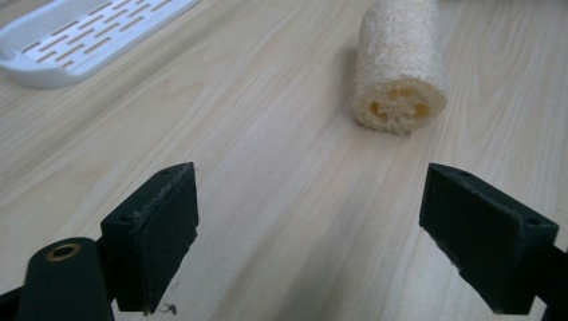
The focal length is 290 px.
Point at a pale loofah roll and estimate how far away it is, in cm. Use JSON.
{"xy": [399, 76], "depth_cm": 13.9}
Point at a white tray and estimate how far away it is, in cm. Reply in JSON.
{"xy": [70, 36], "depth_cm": 21.3}
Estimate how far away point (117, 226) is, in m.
0.06
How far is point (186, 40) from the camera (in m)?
0.22
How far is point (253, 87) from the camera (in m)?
0.19
